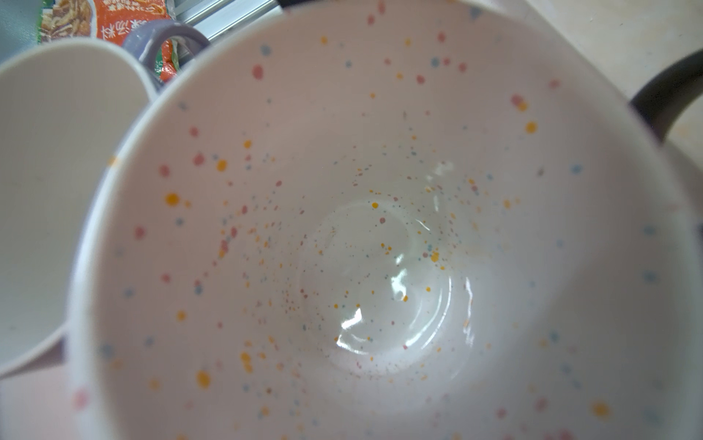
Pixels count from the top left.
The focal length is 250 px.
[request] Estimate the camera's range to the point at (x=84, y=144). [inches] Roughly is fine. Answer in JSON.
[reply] {"value_in": 4}
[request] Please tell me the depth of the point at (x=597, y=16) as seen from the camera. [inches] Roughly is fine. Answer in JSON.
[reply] {"value_in": 6}
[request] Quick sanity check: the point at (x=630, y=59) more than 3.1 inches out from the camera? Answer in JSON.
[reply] {"value": true}
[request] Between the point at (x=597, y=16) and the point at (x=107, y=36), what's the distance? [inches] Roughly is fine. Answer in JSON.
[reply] {"value_in": 13}
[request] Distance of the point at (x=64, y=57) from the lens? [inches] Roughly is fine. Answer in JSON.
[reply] {"value_in": 3}
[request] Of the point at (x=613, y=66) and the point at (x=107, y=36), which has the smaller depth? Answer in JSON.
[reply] {"value": "point at (x=613, y=66)"}
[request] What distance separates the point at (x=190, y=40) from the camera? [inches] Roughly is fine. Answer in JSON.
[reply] {"value_in": 4}
